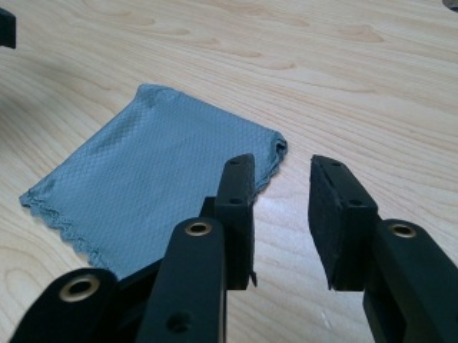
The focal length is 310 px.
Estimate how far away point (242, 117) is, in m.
0.206
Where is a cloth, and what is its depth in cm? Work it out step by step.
Position in the image: (132, 183)
Edges: (78, 251), (227, 113)
Span in the image = sqrt((227 - 78)^2 + (251 - 113)^2) = 203 px
Actual span ≈ 12.1 cm
Depth = focal length * actual span / span in the image = 310 * 12.1 / 203 = 18.5 cm
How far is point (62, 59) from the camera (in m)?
0.294
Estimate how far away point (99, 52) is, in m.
0.294
